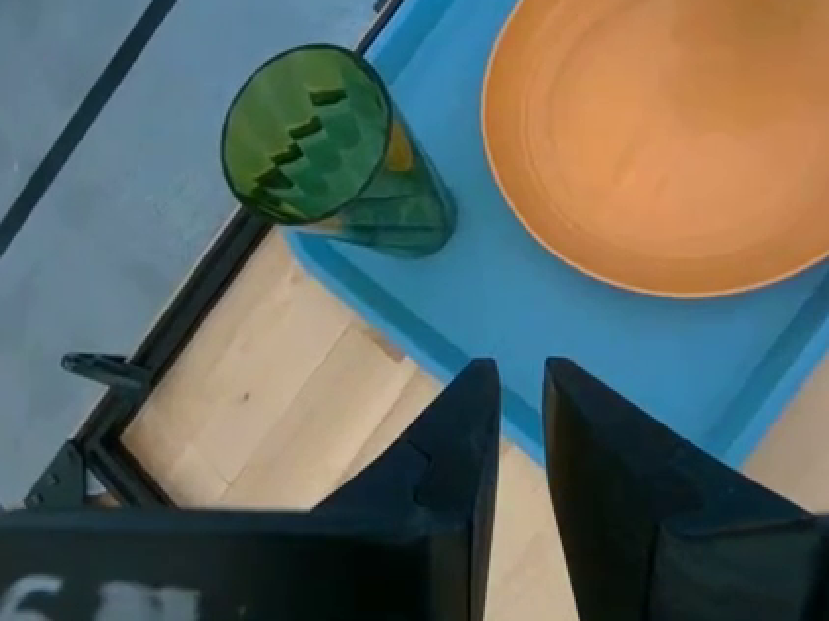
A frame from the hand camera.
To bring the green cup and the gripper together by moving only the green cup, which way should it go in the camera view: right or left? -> Right.
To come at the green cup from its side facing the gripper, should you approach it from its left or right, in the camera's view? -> Right.
